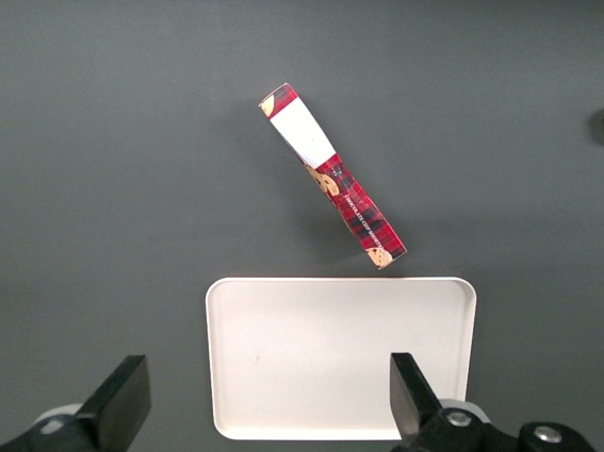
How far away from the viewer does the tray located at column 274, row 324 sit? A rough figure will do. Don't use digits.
Five hundred sixty-nine millimetres
